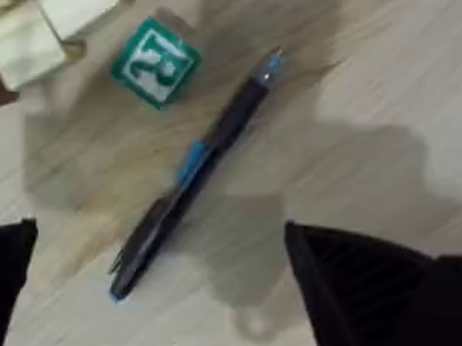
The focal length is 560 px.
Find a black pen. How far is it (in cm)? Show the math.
Location: (206, 150)
Edge pixels: (109, 292), (278, 49)
Span in the image = √((278 - 109)² + (292 - 49)²) = 296 px
True span ≈ 14.2 cm
Depth = focal length × true span / span in the image = 560 × 14.2 / 296 = 26.9 cm
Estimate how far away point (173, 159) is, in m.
0.271
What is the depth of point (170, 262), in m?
0.283
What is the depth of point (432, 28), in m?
0.242
